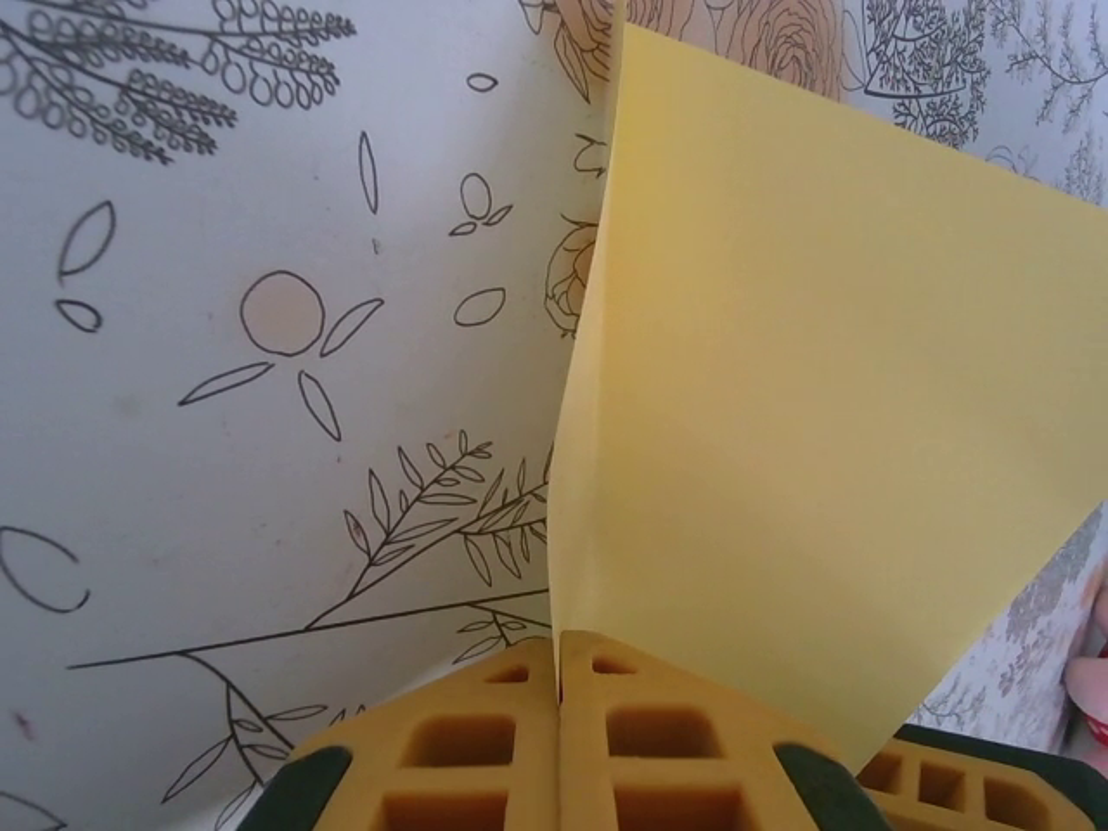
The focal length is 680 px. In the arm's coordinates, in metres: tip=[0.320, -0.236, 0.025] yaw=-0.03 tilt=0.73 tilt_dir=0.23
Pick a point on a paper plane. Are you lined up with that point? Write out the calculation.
Paper plane: at (814, 416)
Going straight down, the gripper lands at: (495, 623)
Gap right in the image ≈ 0.041 m
Gap up in the image ≈ 0.030 m
Image right, in the arm's axes = (cos(yaw), sin(yaw)) = (cos(-0.03), sin(-0.03)) = (1.000, -0.030)
Image up, in the arm's axes = (-sin(yaw), cos(yaw)) = (0.030, 1.000)
Move = gap right * image right + gap up * image up = 0.041 * (1.000, -0.030) + 0.030 * (0.030, 1.000) = (0.042, 0.029) m
Target = tip + move = (0.320, -0.236) + (0.042, 0.029) = (0.362, -0.207) m
Distance to move = sqrt(0.042^2 + 0.029^2) = 0.051 m
Lined up (within 0.02 m)? 0.051 >= 0.02, so no
